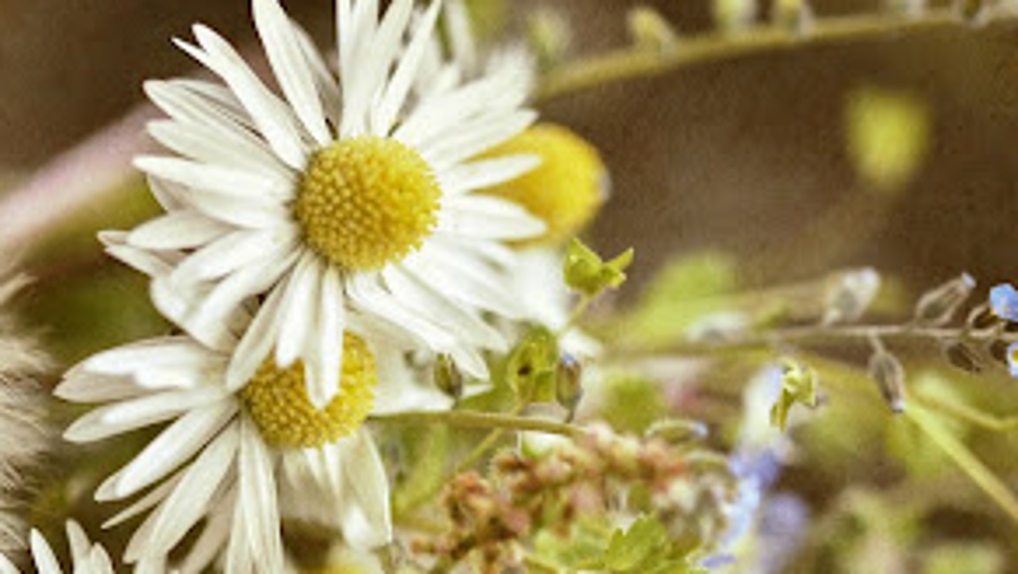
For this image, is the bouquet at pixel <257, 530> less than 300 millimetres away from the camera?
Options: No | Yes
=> Yes
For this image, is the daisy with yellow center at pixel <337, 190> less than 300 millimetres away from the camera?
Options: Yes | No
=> Yes
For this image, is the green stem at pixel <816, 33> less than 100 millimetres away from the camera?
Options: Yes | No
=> No
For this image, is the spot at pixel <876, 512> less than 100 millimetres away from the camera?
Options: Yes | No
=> No
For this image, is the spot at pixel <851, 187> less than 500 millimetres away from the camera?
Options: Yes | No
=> Yes
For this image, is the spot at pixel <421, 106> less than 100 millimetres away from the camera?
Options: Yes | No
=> No
